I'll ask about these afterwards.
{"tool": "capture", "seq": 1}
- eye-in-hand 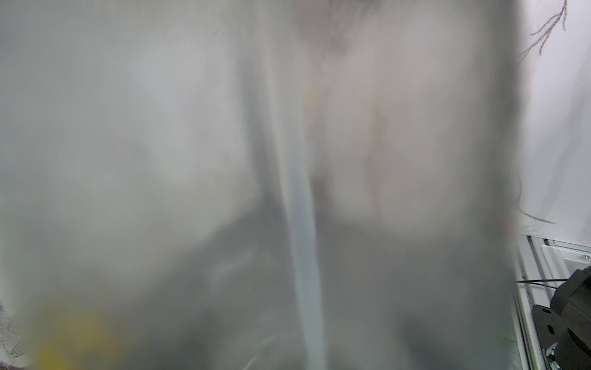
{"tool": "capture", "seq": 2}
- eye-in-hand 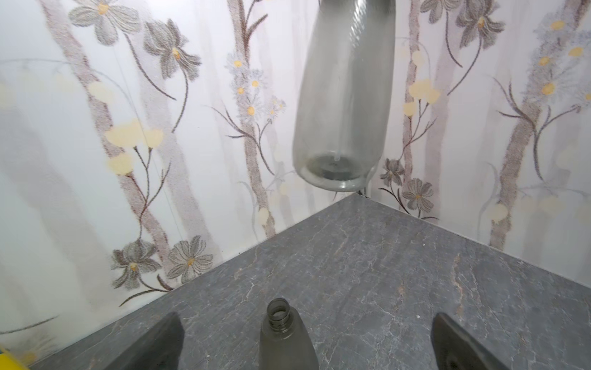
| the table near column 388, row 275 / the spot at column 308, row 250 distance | 194mm |
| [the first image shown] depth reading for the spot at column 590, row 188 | 447mm |
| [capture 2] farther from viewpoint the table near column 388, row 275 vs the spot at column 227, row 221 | the spot at column 227, row 221 |
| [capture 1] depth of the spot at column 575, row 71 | 404mm |
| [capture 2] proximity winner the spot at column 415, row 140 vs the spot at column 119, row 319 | the spot at column 119, row 319 |
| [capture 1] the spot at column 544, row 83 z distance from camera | 428mm |
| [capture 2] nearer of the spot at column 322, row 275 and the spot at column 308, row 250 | the spot at column 322, row 275 |
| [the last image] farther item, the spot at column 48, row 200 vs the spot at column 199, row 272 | the spot at column 199, row 272 |
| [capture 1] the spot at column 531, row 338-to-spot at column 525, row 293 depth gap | 68mm |
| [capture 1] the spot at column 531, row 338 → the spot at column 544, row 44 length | 471mm |
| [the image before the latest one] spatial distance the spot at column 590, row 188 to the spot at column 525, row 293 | 256mm |
